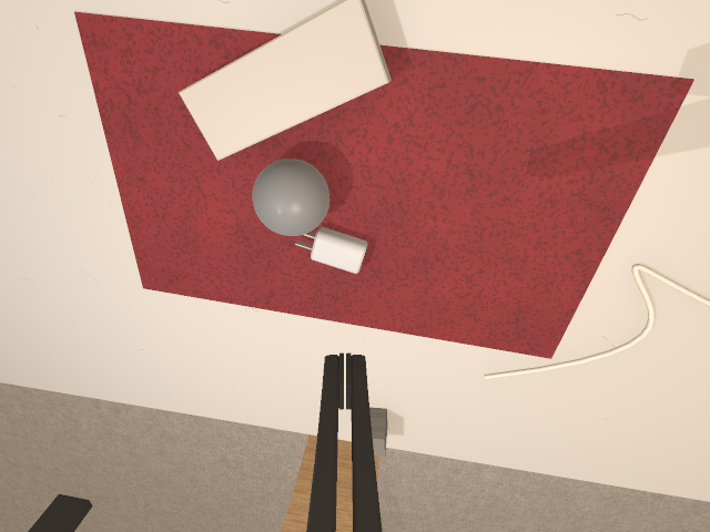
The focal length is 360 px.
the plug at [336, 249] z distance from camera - 13.0 in
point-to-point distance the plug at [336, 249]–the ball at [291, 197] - 3.0 in
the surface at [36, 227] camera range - 15.8 in
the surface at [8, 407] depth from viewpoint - 77.4 in
